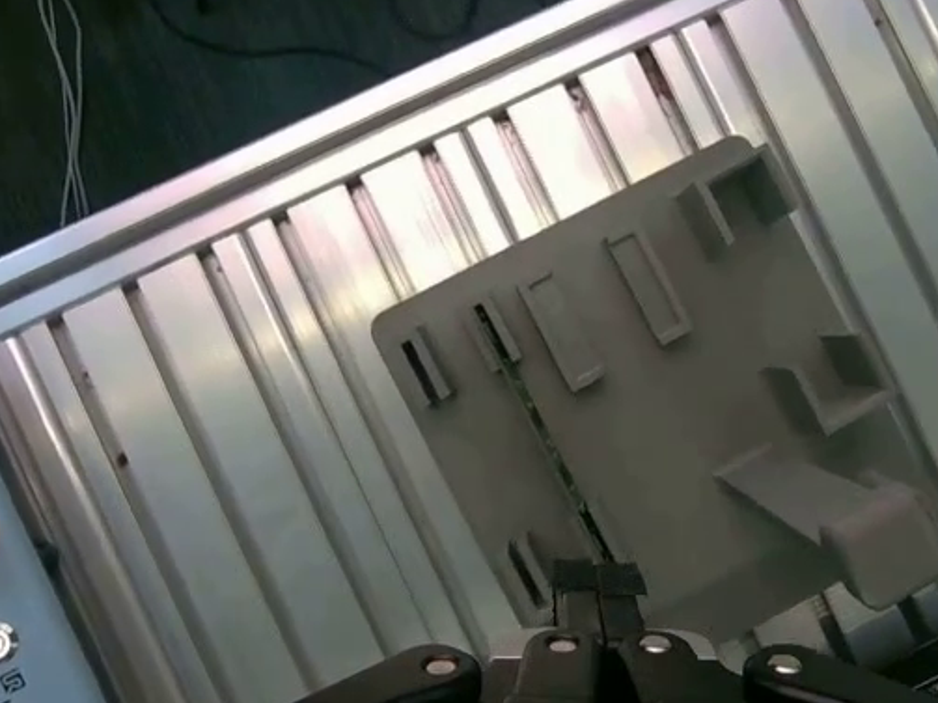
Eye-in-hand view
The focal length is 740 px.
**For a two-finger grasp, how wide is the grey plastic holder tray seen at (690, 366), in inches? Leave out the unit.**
7.8

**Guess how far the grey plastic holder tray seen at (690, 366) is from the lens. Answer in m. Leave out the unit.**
0.355

